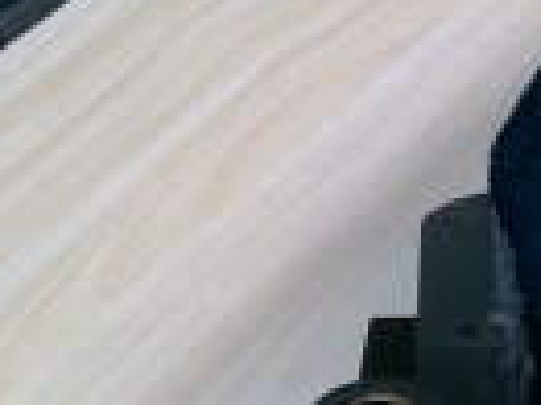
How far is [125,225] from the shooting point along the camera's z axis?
323mm

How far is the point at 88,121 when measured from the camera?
351mm

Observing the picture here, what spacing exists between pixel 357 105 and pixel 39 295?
4.89 inches

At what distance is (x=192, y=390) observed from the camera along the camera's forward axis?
0.941 feet

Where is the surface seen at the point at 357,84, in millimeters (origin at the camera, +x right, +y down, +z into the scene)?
(32, -43, 328)

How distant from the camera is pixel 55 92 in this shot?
363mm

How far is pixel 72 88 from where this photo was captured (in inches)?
14.24

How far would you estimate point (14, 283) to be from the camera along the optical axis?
12.75 inches

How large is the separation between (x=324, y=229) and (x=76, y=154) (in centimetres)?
9.9

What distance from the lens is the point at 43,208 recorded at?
0.337 m

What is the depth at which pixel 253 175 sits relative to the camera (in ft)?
1.049

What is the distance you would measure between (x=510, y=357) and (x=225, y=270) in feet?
0.763

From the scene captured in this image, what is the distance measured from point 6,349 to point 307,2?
164mm

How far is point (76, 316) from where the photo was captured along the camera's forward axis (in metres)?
0.311

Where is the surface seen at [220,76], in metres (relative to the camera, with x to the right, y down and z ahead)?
(-0.016, -0.047, 0.346)

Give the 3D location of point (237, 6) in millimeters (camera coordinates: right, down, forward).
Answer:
(-11, -76, 362)
